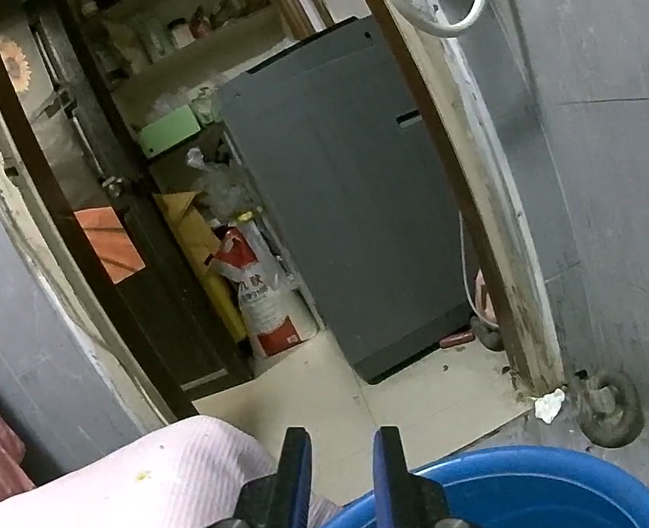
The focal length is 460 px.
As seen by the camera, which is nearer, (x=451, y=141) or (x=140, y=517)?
(x=140, y=517)

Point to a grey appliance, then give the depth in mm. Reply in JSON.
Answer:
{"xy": [345, 193], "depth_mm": 1043}

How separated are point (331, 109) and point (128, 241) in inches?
31.54

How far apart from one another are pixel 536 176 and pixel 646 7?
383 mm

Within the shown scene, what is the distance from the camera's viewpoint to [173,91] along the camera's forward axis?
69.17 inches

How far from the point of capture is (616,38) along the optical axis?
0.412m

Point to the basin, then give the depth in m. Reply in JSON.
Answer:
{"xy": [604, 489], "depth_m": 0.210}

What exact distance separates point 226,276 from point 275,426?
0.598 metres

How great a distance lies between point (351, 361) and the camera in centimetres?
115.7

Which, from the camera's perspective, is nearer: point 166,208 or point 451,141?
point 451,141

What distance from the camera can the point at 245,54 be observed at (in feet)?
5.839

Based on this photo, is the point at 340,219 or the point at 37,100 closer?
the point at 340,219

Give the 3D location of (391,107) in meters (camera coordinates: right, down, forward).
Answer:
(0.155, -0.374, 1.025)

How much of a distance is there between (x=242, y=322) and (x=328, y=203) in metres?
0.770

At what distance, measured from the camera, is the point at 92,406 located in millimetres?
697

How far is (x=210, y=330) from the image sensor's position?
1514 mm

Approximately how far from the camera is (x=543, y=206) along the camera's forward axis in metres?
0.710

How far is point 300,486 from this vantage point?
0.089 metres

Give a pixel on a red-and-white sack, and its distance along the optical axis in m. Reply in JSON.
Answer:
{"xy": [267, 304], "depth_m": 1.602}

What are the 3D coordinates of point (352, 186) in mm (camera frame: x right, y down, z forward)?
(64, -181, 1042)
